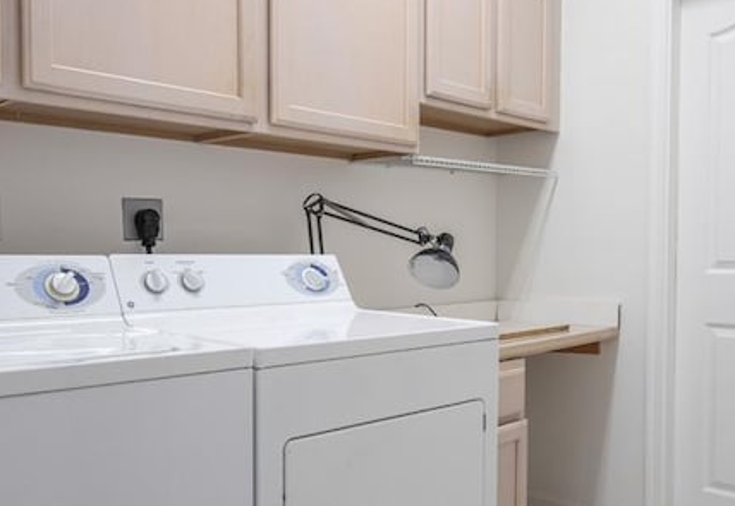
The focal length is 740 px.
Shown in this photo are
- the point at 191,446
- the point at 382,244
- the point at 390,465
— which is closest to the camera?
the point at 191,446

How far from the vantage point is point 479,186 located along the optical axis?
3.08 metres

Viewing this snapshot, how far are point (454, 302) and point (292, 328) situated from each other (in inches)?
55.0

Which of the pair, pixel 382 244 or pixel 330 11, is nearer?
pixel 330 11

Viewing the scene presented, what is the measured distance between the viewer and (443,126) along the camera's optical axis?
2850mm

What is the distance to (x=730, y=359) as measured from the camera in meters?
2.64

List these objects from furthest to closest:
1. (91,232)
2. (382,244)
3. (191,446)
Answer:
(382,244)
(91,232)
(191,446)

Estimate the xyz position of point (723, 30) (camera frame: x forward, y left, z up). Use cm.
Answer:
(266, -119, 75)

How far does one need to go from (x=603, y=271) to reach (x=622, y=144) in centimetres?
47

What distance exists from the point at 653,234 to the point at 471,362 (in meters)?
1.36

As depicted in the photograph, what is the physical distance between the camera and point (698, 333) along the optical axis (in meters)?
2.72

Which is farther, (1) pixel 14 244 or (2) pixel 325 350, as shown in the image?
(1) pixel 14 244

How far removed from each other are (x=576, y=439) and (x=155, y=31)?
7.26 ft

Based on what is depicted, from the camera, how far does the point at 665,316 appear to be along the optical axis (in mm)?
2720

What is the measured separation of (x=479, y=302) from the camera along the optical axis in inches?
120

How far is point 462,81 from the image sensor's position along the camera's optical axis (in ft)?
8.06

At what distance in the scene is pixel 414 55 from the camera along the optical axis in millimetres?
2244

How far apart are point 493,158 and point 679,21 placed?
0.81 m

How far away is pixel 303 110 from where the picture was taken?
1912 mm

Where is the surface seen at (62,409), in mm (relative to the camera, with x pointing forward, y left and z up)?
(1015, 433, -222)

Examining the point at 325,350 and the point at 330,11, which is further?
the point at 330,11

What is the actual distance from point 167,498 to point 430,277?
102 centimetres

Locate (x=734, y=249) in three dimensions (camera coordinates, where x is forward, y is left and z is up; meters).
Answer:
(2.62, -1.22, 0.01)
